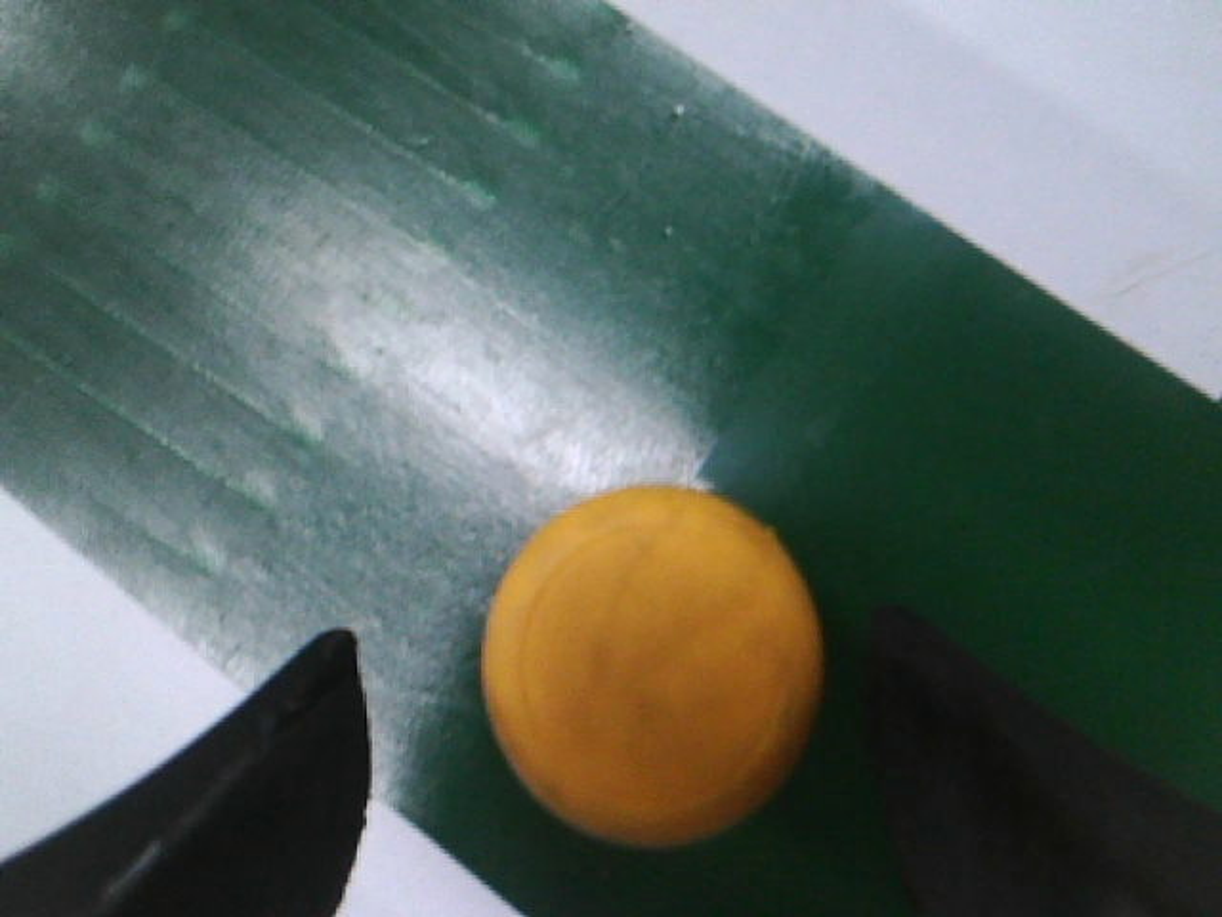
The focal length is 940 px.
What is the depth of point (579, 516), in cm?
13.9
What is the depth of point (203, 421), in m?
0.185
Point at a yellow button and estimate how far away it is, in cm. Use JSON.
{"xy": [655, 640], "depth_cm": 12.8}
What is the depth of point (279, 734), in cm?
8.8
